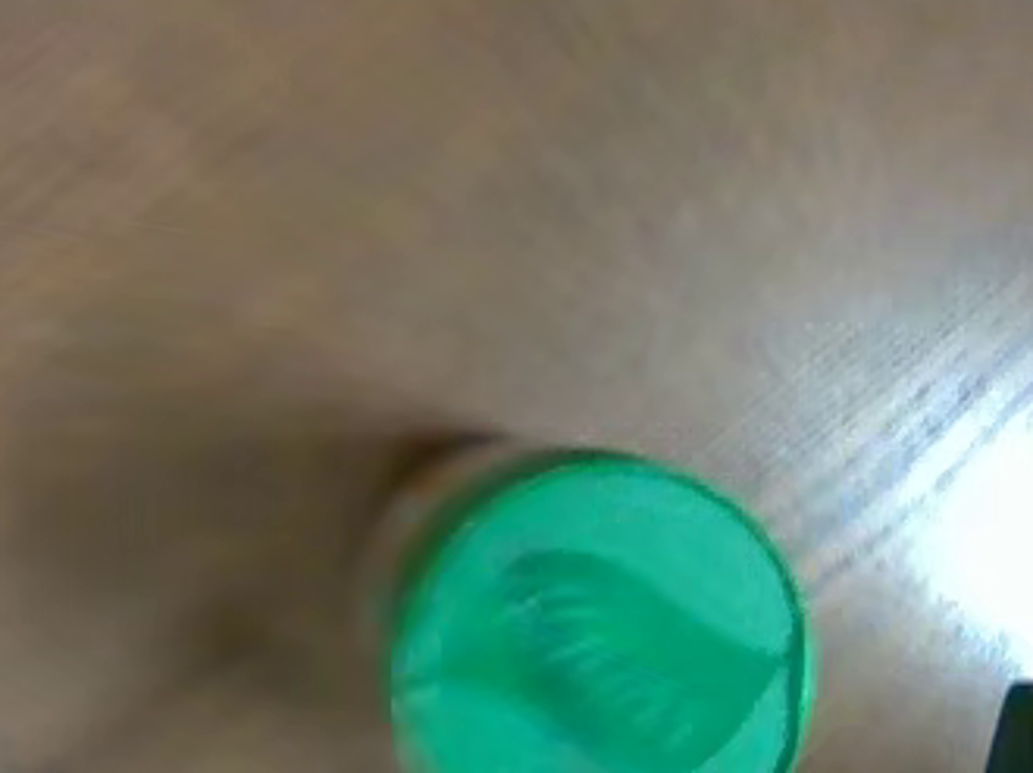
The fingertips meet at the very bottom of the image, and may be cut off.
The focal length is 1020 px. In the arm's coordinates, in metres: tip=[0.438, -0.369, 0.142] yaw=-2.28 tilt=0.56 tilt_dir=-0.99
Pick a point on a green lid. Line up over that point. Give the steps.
Green lid: at (599, 668)
Spot straight below the gripper: (423, 643)
Gap right in the picture ≈ 0.027 m
Gap up in the picture ≈ -0.004 m
Picture right, in the arm's axes = (cos(yaw), sin(yaw)) = (cos(-2.28), sin(-2.28)) = (-0.651, -0.759)
Picture up, in the arm's axes = (-sin(yaw), cos(yaw)) = (0.759, -0.651)
Move = gap right × picture right + gap up × picture up = 0.027 × (-0.651, -0.759) + (-0.004) × (0.759, -0.651) = (-0.021, -0.018) m
New position = tip + move = (0.438, -0.369) + (-0.021, -0.018) = (0.417, -0.387) m
Distance to move = √((-0.021)² + (-0.018)²) = 0.028 m
Lined up already (within 0.02 m)? 0.028 ≥ 0.02, so no
